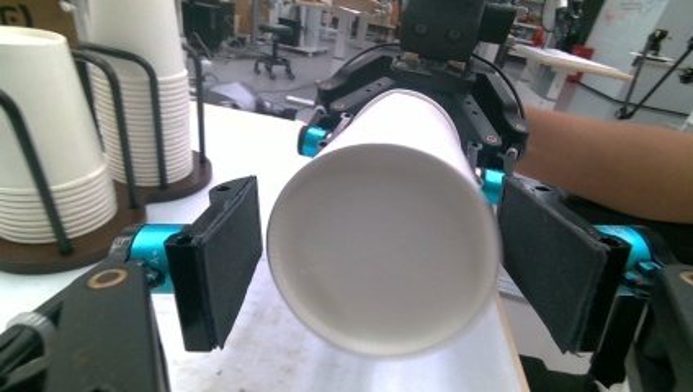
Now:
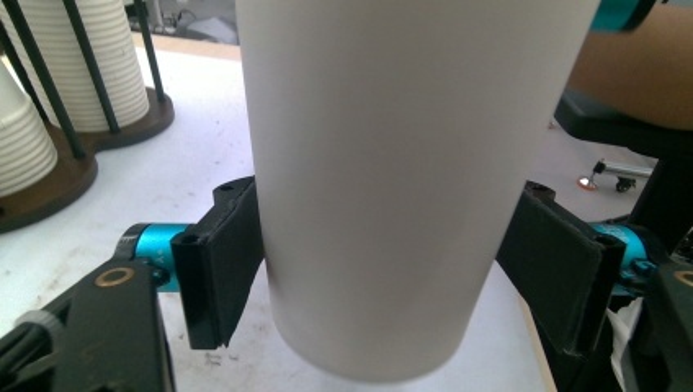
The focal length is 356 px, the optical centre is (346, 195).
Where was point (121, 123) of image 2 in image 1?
[170, 180]
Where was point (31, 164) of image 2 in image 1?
[100, 212]
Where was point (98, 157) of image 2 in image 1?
[148, 208]
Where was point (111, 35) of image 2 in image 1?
[177, 109]
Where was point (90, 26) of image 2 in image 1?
[164, 104]
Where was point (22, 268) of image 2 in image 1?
hidden
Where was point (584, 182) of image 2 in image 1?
hidden
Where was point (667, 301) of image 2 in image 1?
on the gripper
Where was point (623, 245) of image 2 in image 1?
on the gripper
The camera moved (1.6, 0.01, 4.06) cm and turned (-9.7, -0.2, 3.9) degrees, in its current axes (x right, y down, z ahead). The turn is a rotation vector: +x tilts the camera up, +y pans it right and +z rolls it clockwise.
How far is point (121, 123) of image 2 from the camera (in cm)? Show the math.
In image 1: (170, 180)
Lens distortion: small
With the camera's turn undone = (170, 180) rotated by (9.7, 0.2, -3.9) degrees = (166, 131)
Shift in x = 166 - 121 = 45 px
Pixels from centre = 166 - 346 = -180 px
Depth = (focal length × move right - pixels from centre × move ahead) / shift = (356 × 1.6 - (-180) × 4.06) / 45 = (569.6 - (-730.8)) / 45 = 1300.4 / 45 = 28.9 cm
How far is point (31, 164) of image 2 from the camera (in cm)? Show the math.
In image 1: (100, 212)
Lens distortion: small
With the camera's turn undone = (100, 212) rotated by (9.7, 0.2, -3.9) degrees = (101, 168)
Shift in x = 101 - 31 = 70 px
Pixels from centre = 101 - 346 = -245 px
Depth = (focal length × move right - pixels from centre × move ahead) / shift = (356 × 1.6 - (-245) × 4.06) / 70 = (569.6 - (-994.7)) / 70 = 1564.3 / 70 = 22.3 cm
